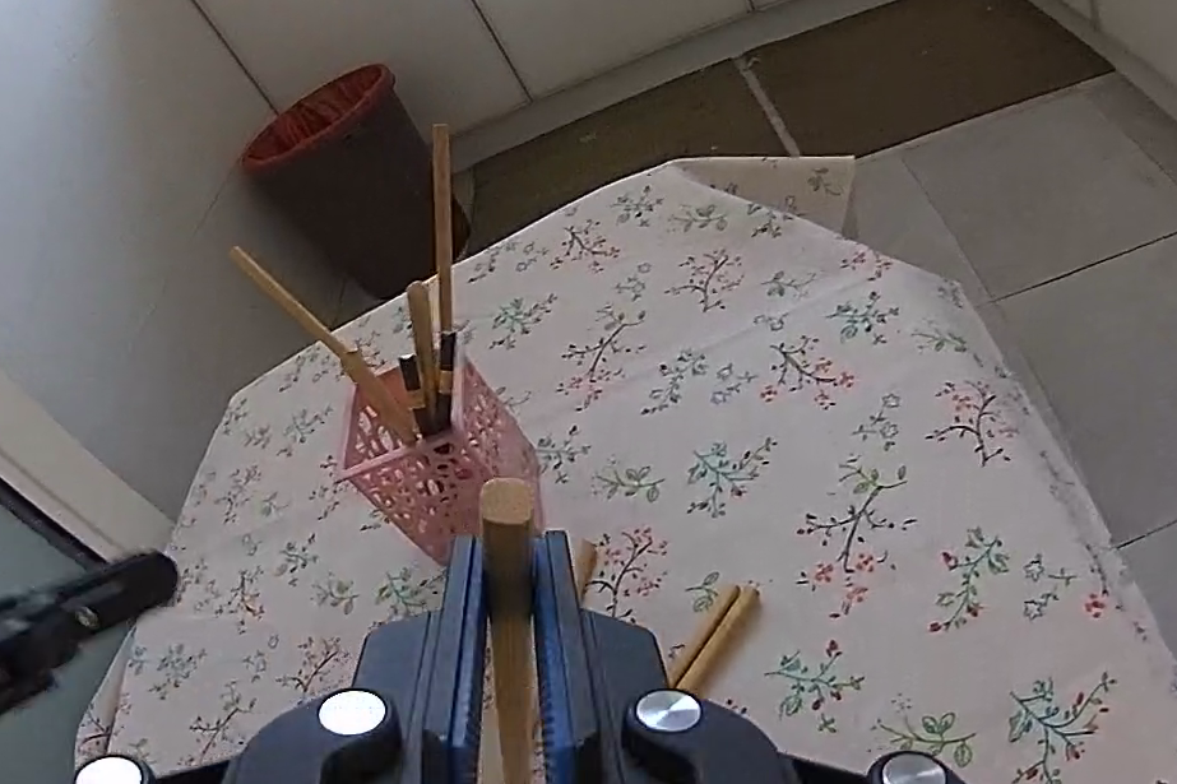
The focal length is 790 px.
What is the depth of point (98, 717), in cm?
48.8
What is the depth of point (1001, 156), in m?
0.801
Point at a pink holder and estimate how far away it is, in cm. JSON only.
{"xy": [429, 483], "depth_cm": 41.1}
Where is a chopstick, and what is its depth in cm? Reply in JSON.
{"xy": [740, 598], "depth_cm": 35.0}
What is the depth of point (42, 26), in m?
0.804
